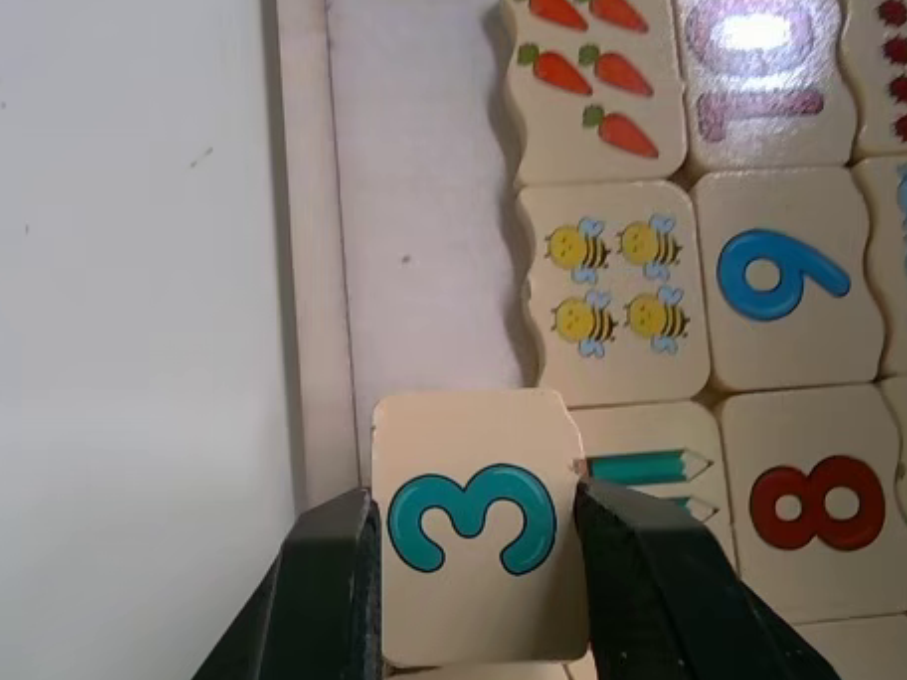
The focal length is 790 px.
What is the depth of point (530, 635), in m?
0.092
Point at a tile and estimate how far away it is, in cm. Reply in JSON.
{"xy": [826, 551], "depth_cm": 11.9}
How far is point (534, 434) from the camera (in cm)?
10.1
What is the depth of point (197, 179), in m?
0.128
